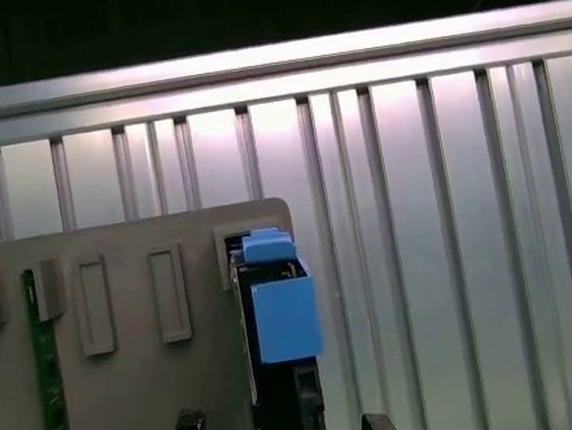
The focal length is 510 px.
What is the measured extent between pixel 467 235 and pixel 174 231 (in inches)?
7.41

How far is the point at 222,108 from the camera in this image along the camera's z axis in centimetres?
32.7

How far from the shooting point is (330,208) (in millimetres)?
331

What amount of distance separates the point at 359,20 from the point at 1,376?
3.394ft

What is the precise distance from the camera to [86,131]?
0.32 metres

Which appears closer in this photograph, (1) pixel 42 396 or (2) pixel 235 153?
(1) pixel 42 396

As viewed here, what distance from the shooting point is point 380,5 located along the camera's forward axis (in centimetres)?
113.7

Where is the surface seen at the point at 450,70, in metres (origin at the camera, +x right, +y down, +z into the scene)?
(0.107, -0.094, 0.341)

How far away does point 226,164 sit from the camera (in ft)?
1.07

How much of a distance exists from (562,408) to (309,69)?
27.5 centimetres

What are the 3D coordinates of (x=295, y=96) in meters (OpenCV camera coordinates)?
(0.005, -0.076, 0.331)

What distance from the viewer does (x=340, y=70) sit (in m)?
0.33

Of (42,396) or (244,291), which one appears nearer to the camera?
(244,291)

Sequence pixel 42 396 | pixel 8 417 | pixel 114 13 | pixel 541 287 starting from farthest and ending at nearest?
pixel 114 13 → pixel 541 287 → pixel 8 417 → pixel 42 396

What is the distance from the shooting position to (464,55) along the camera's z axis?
1.121 feet

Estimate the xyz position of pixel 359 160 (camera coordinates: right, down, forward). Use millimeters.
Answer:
(47, -35, 334)

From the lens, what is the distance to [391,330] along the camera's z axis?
13.15 inches

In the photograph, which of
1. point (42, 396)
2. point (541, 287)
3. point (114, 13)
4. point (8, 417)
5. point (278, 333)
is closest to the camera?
point (278, 333)

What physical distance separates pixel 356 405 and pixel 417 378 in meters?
0.04

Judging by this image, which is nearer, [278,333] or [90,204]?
[278,333]

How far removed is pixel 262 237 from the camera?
6.75 inches

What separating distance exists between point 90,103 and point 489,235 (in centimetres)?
27.2
